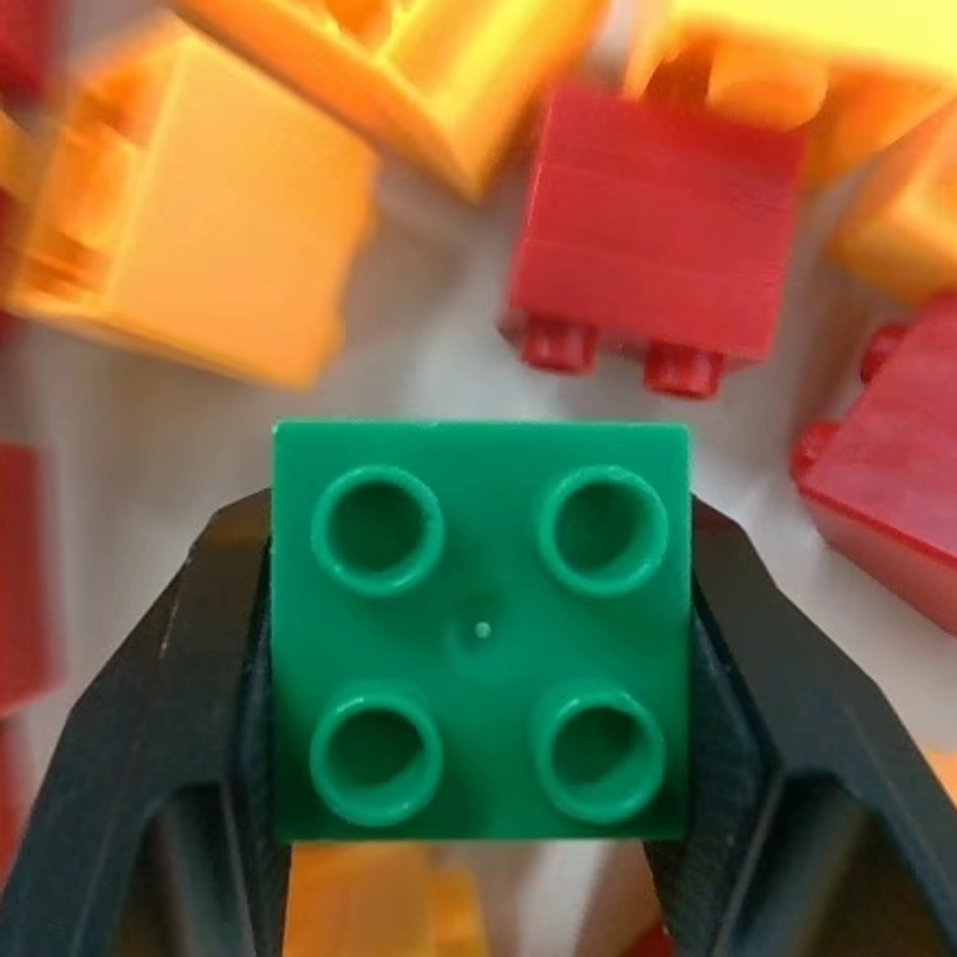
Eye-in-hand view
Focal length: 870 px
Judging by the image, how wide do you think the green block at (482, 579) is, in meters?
0.033

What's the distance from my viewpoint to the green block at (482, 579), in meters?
0.069

